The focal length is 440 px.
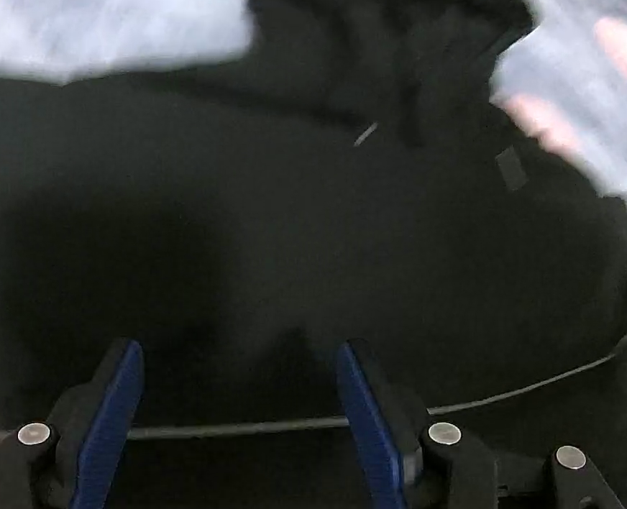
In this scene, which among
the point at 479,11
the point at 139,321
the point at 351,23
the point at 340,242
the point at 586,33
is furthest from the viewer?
the point at 586,33

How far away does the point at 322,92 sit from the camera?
0.835ft

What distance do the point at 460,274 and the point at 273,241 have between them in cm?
11.8

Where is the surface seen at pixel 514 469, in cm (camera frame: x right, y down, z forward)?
(4.2, 4.3, 7.6)

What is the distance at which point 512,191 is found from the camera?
30.7cm

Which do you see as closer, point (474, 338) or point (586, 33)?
point (474, 338)

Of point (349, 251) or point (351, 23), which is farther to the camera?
point (351, 23)

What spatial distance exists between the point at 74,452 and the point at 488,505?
73 mm

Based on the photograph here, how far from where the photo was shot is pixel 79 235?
176 millimetres

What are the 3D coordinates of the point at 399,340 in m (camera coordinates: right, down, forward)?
(0.046, 0.045, 0.228)

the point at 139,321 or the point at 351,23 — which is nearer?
the point at 139,321

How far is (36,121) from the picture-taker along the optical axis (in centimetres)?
18.5

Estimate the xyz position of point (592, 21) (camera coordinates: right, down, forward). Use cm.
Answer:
(46.0, -35.0, 53.3)

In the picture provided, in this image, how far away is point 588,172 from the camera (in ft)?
1.280

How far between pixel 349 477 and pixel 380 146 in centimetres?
18.6

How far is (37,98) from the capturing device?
7.48 inches

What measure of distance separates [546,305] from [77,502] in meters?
0.302

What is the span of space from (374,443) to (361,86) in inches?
9.28

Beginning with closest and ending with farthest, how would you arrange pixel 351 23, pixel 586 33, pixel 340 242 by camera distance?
pixel 340 242
pixel 351 23
pixel 586 33

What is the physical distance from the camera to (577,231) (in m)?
0.326

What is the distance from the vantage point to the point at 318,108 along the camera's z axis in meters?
0.252

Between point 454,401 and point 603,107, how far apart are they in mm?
466

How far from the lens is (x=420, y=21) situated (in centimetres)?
32.6
